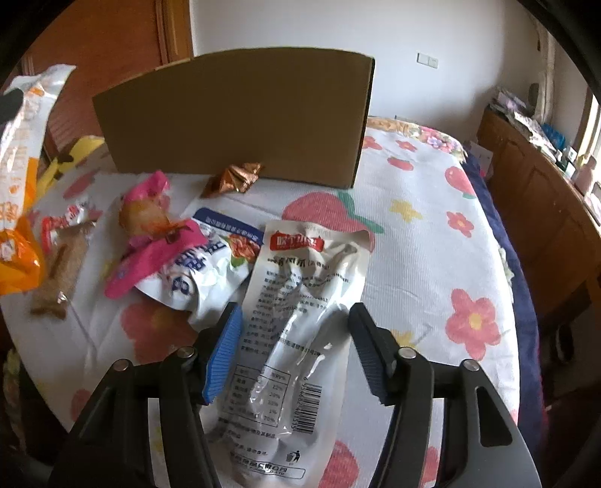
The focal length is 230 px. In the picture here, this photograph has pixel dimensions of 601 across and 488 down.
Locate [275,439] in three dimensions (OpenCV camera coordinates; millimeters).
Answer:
(-9, 88, 80)

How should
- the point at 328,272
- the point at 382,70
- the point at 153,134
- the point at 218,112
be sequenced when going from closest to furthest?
the point at 328,272, the point at 218,112, the point at 153,134, the point at 382,70

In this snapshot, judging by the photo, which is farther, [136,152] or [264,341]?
[136,152]

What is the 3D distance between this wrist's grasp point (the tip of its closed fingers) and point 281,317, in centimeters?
1.7

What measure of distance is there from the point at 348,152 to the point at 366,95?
0.053 m

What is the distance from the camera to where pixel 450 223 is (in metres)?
0.187

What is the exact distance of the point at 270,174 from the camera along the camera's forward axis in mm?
211

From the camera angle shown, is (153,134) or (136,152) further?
(136,152)

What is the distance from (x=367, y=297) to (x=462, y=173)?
26.4cm

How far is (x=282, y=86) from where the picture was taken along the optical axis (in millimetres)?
142

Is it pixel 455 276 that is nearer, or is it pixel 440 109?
pixel 455 276

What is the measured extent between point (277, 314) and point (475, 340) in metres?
0.138

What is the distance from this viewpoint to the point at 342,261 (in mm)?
136

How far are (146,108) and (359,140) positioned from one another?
0.205m

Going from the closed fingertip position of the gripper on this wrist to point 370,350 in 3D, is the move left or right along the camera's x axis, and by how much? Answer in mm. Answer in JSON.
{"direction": "right", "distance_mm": 29}

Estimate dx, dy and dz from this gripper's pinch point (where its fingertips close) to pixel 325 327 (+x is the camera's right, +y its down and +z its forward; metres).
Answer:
(0.015, 0.003, -0.018)

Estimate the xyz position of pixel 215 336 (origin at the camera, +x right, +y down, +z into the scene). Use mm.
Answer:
(-31, 35, 83)

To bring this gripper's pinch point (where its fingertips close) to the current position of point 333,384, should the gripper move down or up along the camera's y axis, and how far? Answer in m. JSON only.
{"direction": "down", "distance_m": 0.030}

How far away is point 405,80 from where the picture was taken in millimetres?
1284

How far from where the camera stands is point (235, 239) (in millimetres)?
148

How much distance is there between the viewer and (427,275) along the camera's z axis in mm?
150

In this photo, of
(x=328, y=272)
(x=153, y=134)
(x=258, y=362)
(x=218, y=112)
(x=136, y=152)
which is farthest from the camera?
(x=136, y=152)

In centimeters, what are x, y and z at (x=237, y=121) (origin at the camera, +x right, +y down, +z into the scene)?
(-4.9, -10.8, 17.1)

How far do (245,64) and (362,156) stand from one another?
174 millimetres

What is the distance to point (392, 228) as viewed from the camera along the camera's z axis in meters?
0.179

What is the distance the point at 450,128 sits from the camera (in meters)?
1.432

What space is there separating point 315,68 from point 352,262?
138mm
